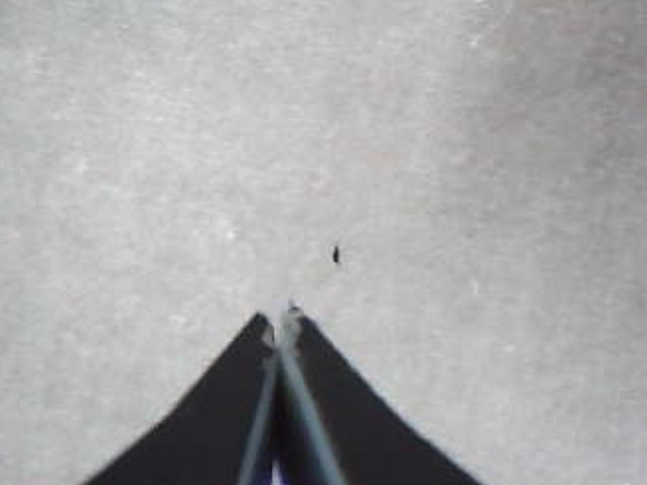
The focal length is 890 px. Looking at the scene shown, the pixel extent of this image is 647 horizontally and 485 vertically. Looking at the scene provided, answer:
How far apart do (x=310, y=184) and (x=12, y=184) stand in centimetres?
10.1

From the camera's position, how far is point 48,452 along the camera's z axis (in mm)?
292

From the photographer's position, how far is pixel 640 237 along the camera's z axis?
302 mm

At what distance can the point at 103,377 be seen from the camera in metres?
0.29

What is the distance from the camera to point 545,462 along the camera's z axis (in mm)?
297

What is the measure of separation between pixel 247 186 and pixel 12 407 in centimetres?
10.5

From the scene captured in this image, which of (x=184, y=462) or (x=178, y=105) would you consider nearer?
(x=184, y=462)

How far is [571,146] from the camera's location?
0.30 meters

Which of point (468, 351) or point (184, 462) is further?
point (468, 351)

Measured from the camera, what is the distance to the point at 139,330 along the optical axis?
0.30m

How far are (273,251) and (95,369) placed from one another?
0.229 feet

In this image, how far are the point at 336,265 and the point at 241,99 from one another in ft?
0.21

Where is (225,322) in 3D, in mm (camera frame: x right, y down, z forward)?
(-32, 26, 297)

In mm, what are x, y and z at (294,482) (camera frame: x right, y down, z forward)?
(-3, 28, 108)

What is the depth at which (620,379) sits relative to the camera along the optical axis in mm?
299

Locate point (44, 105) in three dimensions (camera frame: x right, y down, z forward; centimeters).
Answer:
(-9.6, -4.7, 29.9)

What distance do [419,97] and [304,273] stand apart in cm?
7.2

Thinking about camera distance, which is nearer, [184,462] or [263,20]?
[184,462]

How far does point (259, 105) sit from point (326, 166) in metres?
0.03

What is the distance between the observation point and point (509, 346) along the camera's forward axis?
299 mm

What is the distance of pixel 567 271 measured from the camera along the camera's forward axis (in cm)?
30.1
